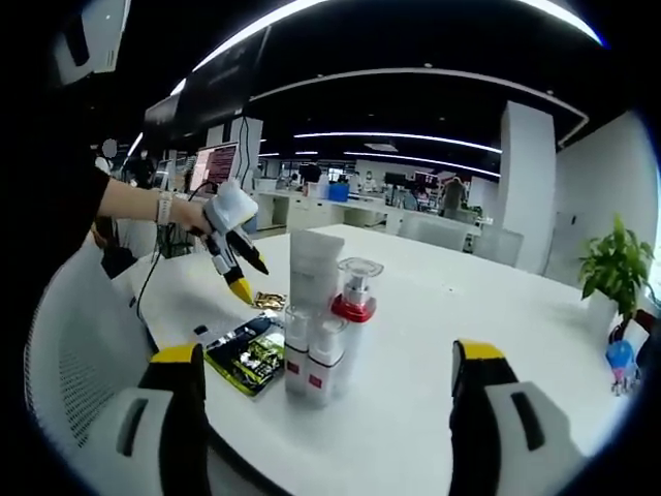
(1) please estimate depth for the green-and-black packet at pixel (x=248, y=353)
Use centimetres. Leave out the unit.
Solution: 26.4
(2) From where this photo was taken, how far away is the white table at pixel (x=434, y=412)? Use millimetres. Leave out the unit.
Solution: 183
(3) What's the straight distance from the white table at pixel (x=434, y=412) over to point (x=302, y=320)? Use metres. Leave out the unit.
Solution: 0.203
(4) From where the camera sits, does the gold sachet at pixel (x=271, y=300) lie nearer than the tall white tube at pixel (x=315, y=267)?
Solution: no
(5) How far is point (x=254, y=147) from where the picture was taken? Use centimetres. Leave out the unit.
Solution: 434.4
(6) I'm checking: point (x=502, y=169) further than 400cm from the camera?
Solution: no
